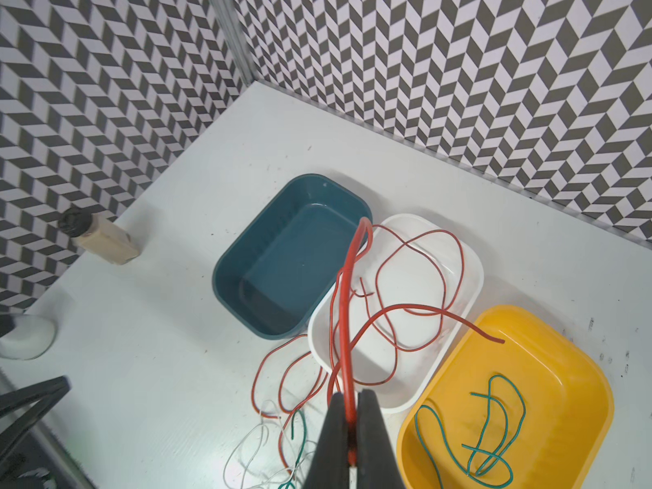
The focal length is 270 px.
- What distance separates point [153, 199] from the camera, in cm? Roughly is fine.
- 61 centimeters
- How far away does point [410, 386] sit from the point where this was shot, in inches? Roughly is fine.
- 15 inches
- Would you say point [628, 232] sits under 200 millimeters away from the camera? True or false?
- false
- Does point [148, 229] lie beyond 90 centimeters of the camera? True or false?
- false
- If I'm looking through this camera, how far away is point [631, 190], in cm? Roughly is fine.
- 39 centimeters
